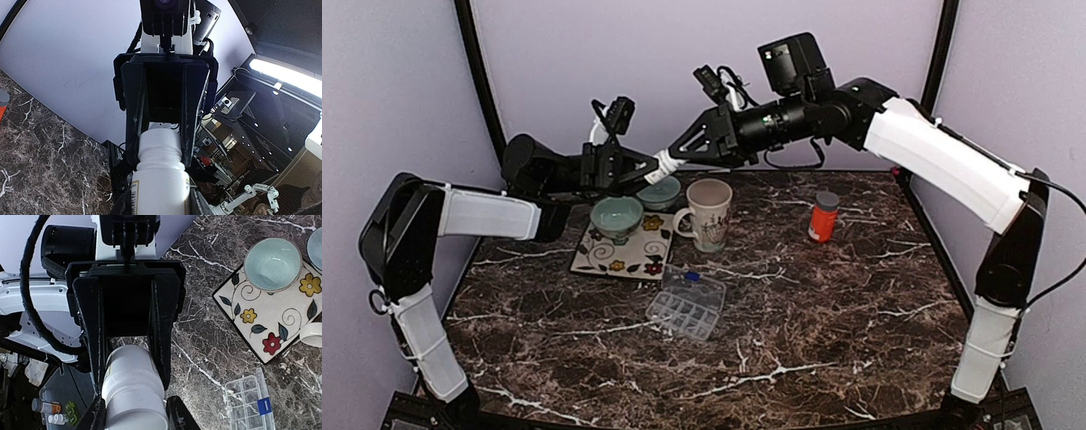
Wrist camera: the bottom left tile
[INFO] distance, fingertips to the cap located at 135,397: 1.6 centimeters.
